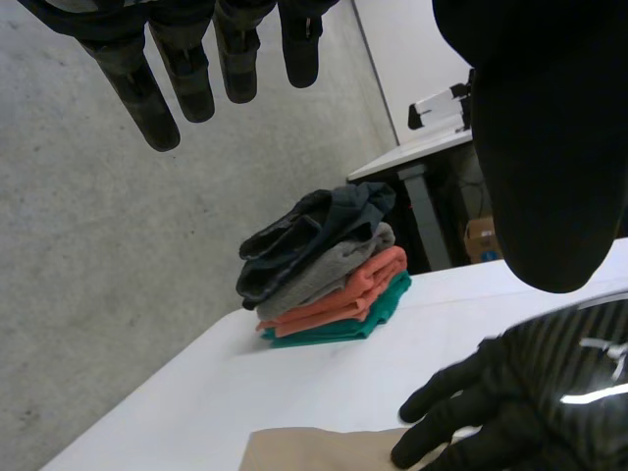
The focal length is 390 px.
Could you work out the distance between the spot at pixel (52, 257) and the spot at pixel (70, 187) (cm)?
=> ~13.0 cm
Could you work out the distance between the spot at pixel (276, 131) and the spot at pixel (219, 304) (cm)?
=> ~65.9 cm
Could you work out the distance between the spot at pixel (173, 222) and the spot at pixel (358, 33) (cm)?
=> ~211.4 cm
